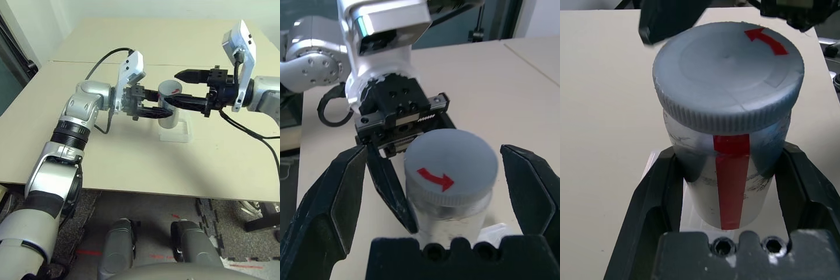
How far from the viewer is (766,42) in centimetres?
7.9

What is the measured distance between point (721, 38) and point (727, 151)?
40 mm

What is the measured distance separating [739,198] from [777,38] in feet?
0.22

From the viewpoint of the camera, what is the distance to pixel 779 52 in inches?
2.98

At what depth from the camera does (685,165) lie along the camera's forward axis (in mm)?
99

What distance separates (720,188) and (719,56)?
0.173 feet

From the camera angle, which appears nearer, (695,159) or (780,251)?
(780,251)

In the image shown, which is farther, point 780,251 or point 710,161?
point 710,161

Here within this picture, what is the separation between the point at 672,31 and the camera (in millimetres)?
97

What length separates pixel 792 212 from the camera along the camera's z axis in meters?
0.09

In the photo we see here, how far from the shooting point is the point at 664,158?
0.10 meters

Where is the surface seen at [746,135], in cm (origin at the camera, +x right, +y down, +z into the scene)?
(1.5, -0.2, 7.2)

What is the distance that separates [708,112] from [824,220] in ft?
0.17

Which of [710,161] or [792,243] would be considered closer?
[792,243]

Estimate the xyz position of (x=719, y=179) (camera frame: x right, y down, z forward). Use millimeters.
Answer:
(8, 16, 92)

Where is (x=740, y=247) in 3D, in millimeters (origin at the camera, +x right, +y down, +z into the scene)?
(11, 28, 60)

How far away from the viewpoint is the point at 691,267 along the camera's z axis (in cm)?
5.6

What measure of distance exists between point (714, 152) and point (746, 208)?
0.05 metres

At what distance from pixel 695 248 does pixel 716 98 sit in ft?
0.14

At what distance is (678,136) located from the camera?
0.276ft

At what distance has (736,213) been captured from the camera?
0.12m
